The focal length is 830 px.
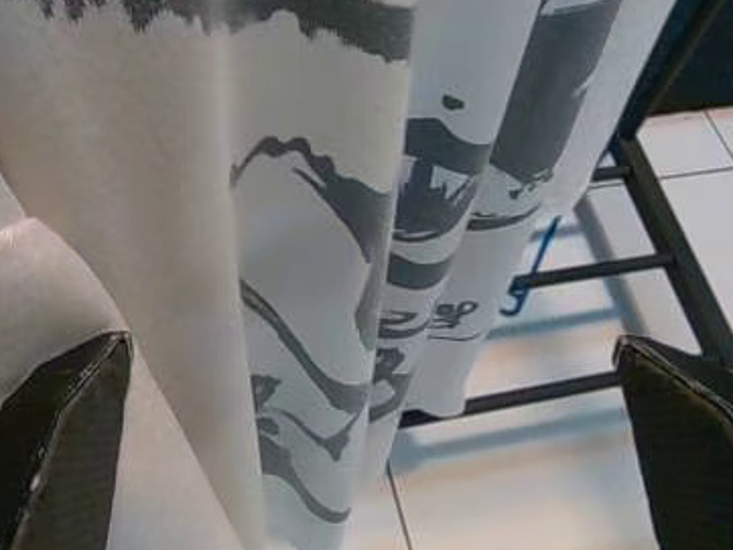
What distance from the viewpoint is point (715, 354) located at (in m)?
0.846

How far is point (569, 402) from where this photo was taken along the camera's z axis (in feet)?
2.767

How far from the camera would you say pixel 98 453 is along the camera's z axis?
0.091 m

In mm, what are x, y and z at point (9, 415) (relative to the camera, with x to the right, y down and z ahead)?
(-37, 14, 81)

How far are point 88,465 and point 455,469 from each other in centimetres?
73.4

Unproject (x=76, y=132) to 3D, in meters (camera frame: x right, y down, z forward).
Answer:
(-0.038, -0.019, 0.104)

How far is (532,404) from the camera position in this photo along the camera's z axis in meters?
0.835

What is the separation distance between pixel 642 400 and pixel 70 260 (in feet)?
0.249

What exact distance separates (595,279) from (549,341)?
84mm

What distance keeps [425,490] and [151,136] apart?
71.2cm

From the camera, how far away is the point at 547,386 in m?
0.819

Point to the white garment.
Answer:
(271, 141)

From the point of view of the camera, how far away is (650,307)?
0.909 meters

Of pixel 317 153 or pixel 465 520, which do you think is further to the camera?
pixel 465 520

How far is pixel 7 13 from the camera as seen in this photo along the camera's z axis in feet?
0.288

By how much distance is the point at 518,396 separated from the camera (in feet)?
2.649
